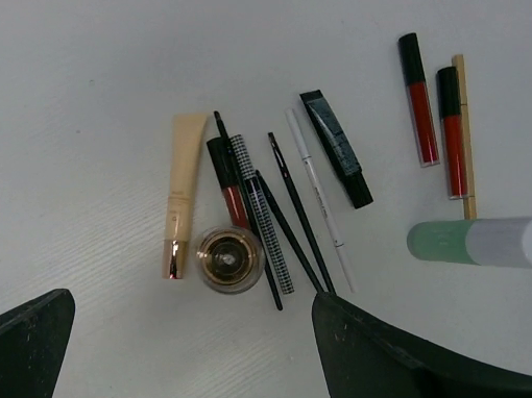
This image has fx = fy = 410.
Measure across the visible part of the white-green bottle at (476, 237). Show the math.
Physical span ≈ 2.7 cm
Endpoints: (476, 220), (476, 264)
Span in the image = 264 - 220 = 44 px
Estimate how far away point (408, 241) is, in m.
0.32
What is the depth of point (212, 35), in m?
0.31
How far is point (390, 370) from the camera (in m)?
0.09
